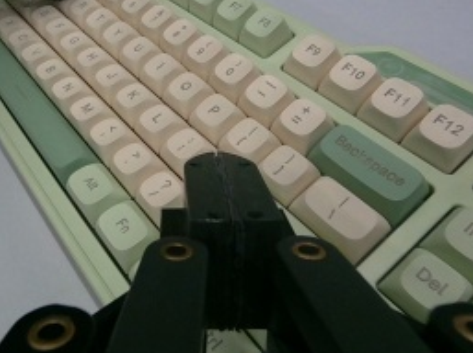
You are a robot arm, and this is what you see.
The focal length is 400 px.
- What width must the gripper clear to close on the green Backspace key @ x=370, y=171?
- It's about 18 mm across.
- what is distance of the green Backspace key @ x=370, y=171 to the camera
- The green Backspace key @ x=370, y=171 sits about 129 mm away.
